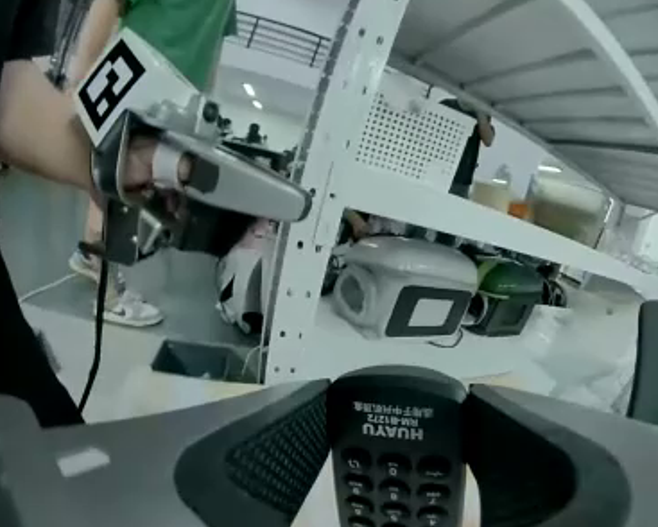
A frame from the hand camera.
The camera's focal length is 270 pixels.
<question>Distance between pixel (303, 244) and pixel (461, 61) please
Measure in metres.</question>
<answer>They're about 0.761 m apart.</answer>
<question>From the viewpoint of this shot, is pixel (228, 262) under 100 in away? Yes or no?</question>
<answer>Yes</answer>
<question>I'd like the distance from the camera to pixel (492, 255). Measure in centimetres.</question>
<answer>That's 82.5 cm.</answer>
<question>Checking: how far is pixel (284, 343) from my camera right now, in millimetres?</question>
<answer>It's 362 mm away.</answer>
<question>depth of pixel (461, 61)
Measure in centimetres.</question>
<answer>Looks like 61.6 cm.</answer>
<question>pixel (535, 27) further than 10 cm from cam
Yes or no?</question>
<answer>Yes</answer>
